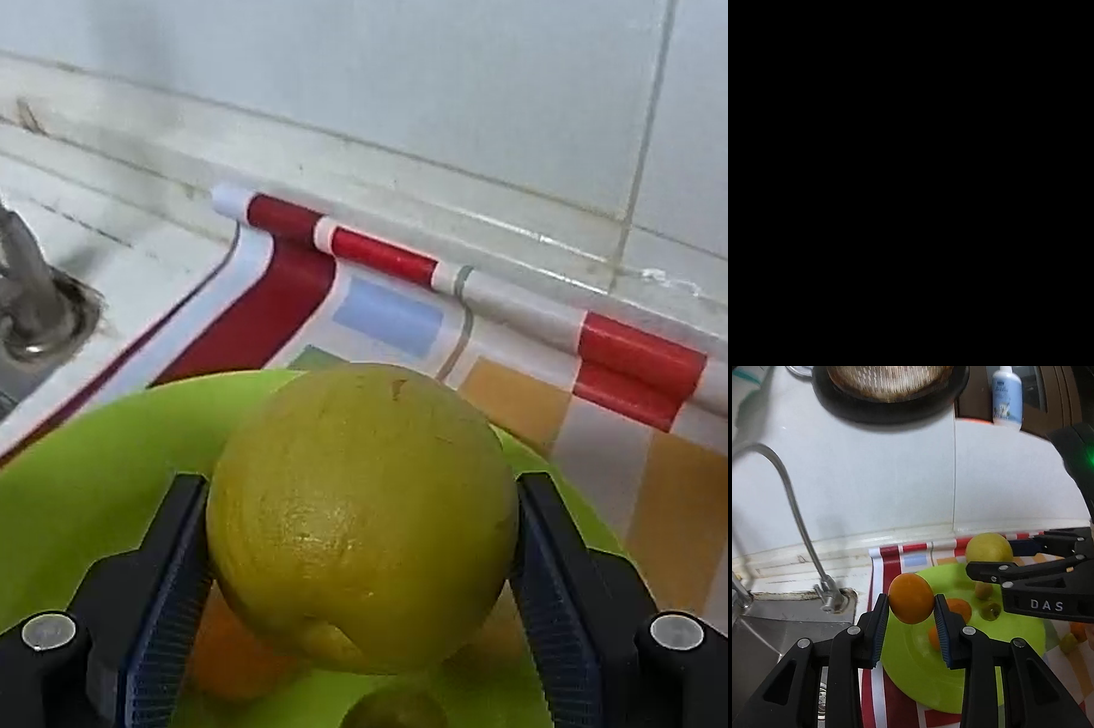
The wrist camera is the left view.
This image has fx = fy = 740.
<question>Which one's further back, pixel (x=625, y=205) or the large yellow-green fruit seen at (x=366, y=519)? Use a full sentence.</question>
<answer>Between pixel (x=625, y=205) and the large yellow-green fruit seen at (x=366, y=519), the object deeper in the scene is pixel (x=625, y=205).</answer>
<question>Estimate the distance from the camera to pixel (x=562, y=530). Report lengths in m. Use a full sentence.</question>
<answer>Relative to the camera, pixel (x=562, y=530) sits at a depth of 0.102 m.</answer>
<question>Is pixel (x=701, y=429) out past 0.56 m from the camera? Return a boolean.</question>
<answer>False</answer>
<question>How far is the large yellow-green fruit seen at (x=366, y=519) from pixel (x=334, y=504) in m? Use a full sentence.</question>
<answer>The straight-line distance between the large yellow-green fruit seen at (x=366, y=519) and pixel (x=334, y=504) is 0.005 m.</answer>
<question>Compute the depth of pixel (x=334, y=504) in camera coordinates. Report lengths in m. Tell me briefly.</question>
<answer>The distance from the camera to pixel (x=334, y=504) is 0.098 m.</answer>
